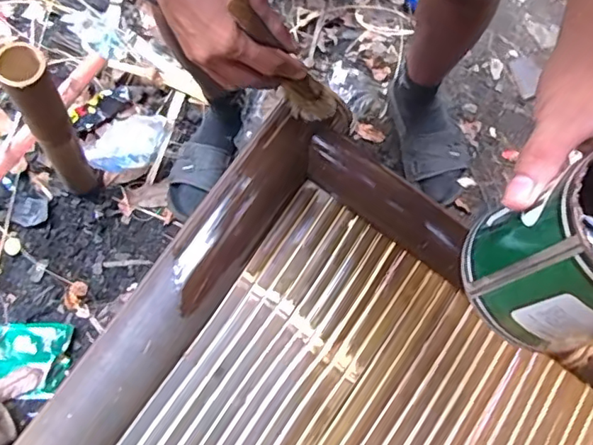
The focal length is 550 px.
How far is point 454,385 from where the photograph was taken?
1.937 feet

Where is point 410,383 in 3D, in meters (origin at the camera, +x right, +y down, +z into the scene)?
(0.118, 0.167, 0.583)

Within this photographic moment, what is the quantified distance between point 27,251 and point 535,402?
78.7 centimetres

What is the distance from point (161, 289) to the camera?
534 mm

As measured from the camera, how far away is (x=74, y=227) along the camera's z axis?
0.935 metres

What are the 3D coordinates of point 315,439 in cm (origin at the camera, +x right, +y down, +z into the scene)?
(1.9, 21.5, 55.0)

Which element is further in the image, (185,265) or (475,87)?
(475,87)

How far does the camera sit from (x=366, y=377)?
573mm

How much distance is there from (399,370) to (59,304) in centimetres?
59.8

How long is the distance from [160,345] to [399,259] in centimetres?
26.6

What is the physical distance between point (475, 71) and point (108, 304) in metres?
0.843

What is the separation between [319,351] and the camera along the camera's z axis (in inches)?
22.44

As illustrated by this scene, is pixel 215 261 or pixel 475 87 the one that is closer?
pixel 215 261

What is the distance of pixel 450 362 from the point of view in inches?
23.42

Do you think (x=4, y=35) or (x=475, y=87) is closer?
(x=4, y=35)

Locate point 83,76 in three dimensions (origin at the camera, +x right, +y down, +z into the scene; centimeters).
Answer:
(-37.2, -25.6, 94.7)

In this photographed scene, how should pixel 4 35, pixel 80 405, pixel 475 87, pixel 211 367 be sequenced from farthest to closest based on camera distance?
pixel 475 87 > pixel 4 35 > pixel 211 367 > pixel 80 405

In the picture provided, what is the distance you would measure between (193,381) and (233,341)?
0.055 metres

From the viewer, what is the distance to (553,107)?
32.2cm

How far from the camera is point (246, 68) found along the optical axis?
47.9 centimetres

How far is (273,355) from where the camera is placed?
0.563 meters

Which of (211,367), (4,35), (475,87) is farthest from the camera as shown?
(475,87)

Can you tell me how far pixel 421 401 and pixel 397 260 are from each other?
14.7cm
